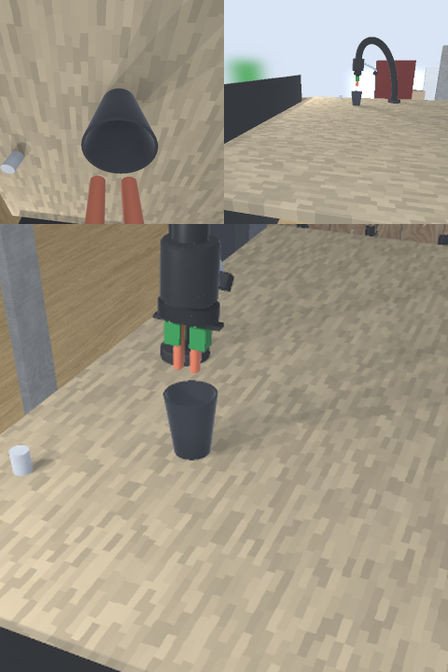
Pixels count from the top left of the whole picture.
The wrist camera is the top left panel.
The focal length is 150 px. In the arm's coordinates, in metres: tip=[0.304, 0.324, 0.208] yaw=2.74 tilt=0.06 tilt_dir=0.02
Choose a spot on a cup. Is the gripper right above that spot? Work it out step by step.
Cup: at (119, 136)
Spot straight below the gripper: (115, 105)
Offset right in the image ≈ 0.007 m
Offset up in the image ≈ -0.029 m
Image right, in the arm's axes = (cos(yaw), sin(yaw)) = (cos(2.74), sin(2.74)) = (-0.920, 0.391)
Image up, in the arm's axes = (-sin(yaw), cos(yaw)) = (-0.391, -0.920)
Move = offset right * image right + offset up * image up = 0.007 * (-0.920, 0.391) + (-0.029) * (-0.391, -0.920) = (0.005, 0.029) m
New position = tip + move = (0.304, 0.324) + (0.005, 0.029) = (0.309, 0.353) m
Distance to move = sqrt(0.005^2 + 0.029^2) = 0.029 m
Lined up (within 0.02 m)? 0.029 >= 0.02, so no
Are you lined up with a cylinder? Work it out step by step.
Cylinder: at (12, 162)
Spot straight below the gripper: (115, 105)
Offset right in the image ≈ -0.191 m
Offset up in the image ≈ -0.119 m
Image right, in the arm's axes = (cos(yaw), sin(yaw)) = (cos(2.74), sin(2.74)) = (-0.920, 0.391)
Image up, in the arm's axes = (-sin(yaw), cos(yaw)) = (-0.391, -0.920)
Move = offset right * image right + offset up * image up = -0.191 * (-0.920, 0.391) + (-0.119) * (-0.391, -0.920) = (0.222, 0.035) m
New position = tip + move = (0.304, 0.324) + (0.222, 0.035) = (0.526, 0.359) m
Distance to move = sqrt(0.222^2 + 0.035^2) = 0.225 m
Lined up (within 0.02 m)? 0.225 >= 0.02, so no
